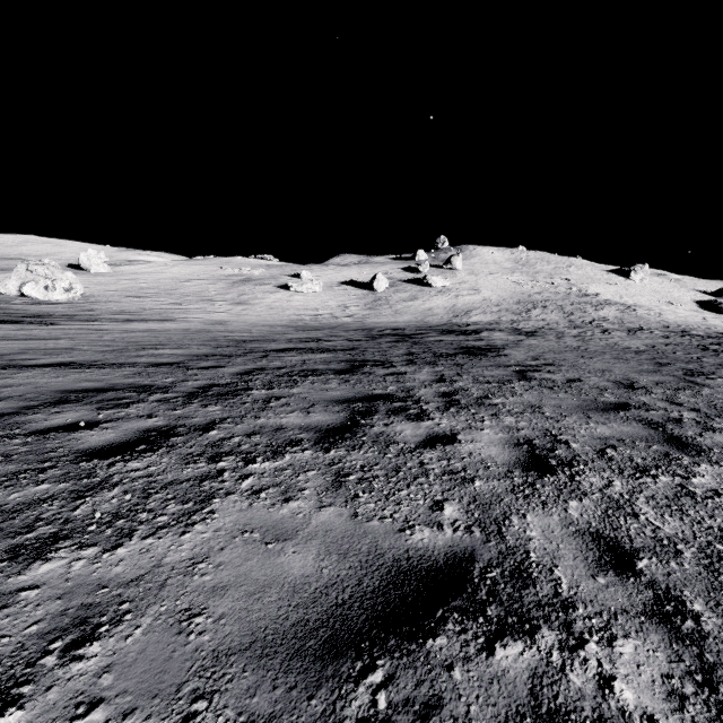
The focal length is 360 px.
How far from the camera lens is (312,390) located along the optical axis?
20.7ft

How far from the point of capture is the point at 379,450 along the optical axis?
3.78 meters

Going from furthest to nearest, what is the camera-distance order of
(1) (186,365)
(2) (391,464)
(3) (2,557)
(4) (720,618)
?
(1) (186,365)
(2) (391,464)
(3) (2,557)
(4) (720,618)

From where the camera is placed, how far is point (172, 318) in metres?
24.1

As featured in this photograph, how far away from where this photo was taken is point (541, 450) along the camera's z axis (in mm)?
3980

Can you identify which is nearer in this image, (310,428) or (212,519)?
(212,519)

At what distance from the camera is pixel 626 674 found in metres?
1.53

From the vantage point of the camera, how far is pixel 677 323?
97.5 feet

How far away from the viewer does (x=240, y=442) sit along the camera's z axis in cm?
381

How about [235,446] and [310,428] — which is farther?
[310,428]

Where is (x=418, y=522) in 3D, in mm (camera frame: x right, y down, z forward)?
(400, 1128, 2533)

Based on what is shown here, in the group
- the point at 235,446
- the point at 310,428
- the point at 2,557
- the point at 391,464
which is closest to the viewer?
the point at 2,557

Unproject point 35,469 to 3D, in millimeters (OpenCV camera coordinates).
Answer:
(-2724, 902, 3021)

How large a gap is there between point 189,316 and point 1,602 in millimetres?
26516

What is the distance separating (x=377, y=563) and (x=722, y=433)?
5.55 meters

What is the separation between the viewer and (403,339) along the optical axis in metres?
17.0

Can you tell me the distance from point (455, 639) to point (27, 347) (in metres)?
12.6

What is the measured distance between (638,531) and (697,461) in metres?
2.11

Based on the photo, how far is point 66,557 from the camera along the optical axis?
6.66 feet

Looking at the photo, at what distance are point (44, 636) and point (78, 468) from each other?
1.86m

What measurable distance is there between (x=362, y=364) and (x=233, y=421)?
523cm

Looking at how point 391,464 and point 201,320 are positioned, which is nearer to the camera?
point 391,464

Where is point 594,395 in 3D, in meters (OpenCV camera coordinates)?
(4.39, 0.65, 6.80)
